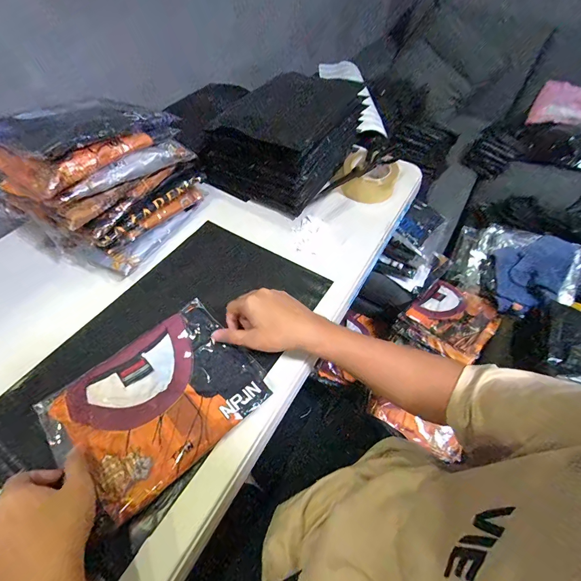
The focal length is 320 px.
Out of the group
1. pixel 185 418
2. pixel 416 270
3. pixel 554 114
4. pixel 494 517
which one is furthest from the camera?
pixel 554 114

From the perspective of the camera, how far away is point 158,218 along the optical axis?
572 millimetres

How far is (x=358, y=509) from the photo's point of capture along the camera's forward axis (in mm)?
403

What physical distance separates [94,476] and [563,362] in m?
0.834

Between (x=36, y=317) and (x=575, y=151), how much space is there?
1.736 metres

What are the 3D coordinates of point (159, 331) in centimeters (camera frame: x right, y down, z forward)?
(-19.3, 6.0, 46.9)

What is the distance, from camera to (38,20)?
0.518m

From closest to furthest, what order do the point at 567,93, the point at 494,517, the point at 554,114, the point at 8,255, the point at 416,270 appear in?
the point at 494,517
the point at 8,255
the point at 416,270
the point at 567,93
the point at 554,114

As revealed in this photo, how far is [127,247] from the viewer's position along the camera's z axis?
1.760 ft

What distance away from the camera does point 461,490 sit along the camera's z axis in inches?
13.40

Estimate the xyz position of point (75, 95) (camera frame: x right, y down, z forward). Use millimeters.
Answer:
(-396, -359, 588)

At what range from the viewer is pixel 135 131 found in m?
0.513

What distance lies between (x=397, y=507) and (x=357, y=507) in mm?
54

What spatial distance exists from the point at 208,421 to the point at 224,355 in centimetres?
9.4

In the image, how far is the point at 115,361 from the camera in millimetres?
441

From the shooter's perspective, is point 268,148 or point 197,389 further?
point 268,148

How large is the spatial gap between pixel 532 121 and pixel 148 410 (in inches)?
70.48

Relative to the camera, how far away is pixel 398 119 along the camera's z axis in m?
1.095

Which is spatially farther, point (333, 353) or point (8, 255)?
point (8, 255)

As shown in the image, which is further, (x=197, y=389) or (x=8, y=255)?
(x=8, y=255)

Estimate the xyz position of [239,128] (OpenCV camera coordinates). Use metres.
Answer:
(-0.094, -0.296, 0.582)

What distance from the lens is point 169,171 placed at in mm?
575
